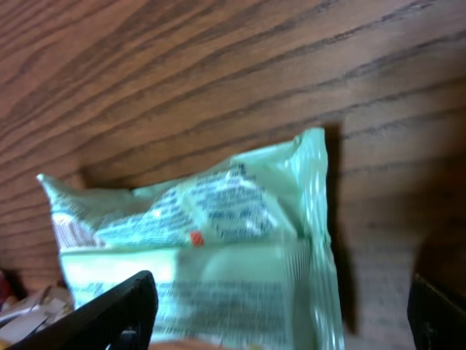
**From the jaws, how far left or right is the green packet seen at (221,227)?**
18 mm to the left

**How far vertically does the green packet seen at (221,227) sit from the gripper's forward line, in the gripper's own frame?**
15 mm up

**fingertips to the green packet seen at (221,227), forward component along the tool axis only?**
11 mm

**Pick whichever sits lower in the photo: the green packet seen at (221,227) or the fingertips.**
the fingertips

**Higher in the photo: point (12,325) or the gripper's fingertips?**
the gripper's fingertips

